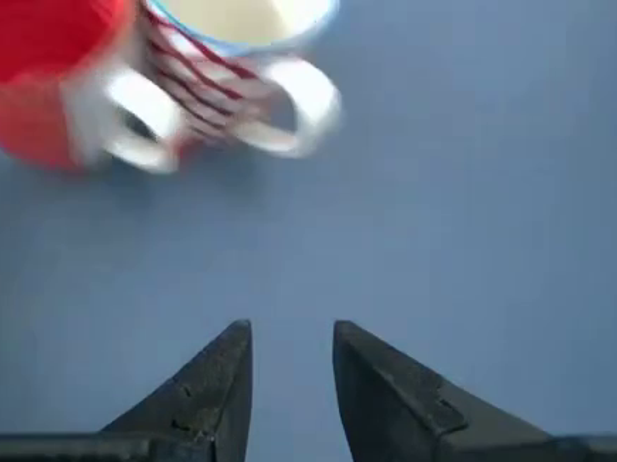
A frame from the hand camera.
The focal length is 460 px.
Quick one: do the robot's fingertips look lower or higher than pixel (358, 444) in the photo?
higher

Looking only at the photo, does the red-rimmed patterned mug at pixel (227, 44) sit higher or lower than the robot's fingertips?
higher

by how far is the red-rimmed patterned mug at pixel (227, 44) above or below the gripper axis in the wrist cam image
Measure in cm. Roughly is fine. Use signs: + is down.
-7

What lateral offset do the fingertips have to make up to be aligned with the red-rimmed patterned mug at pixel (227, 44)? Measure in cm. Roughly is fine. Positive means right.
-2

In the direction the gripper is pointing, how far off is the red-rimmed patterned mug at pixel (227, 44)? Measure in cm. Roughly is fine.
9

